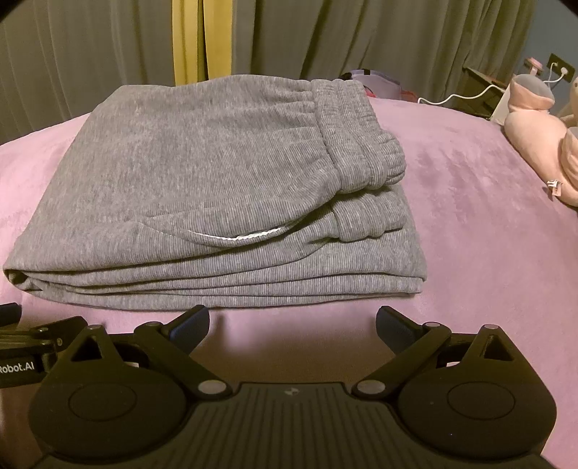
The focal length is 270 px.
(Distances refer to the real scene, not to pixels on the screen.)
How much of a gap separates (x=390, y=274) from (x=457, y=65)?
1307mm

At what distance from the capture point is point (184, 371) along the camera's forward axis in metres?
0.06

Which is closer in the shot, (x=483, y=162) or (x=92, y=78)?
(x=483, y=162)

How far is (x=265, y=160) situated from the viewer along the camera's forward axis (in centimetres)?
17.5

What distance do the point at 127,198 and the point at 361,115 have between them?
17.7 cm

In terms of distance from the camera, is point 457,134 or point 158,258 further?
point 457,134

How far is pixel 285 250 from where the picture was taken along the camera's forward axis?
15.8cm

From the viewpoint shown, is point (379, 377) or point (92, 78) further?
point (92, 78)

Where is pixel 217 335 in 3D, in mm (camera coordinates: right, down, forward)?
(-47, 56, 157)

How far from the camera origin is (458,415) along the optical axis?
41 mm

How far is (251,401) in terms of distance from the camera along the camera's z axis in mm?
52

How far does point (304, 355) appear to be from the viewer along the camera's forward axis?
154 mm

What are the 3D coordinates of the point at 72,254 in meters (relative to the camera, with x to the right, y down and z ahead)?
(-0.133, 0.005, 0.121)

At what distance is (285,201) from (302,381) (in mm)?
105

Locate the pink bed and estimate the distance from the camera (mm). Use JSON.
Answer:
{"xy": [470, 217], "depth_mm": 230}

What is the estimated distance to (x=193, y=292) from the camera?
15.7 centimetres

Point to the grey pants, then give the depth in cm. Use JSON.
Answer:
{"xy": [217, 188], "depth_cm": 17.3}

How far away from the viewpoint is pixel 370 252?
0.17m

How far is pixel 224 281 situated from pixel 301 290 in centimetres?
4.7
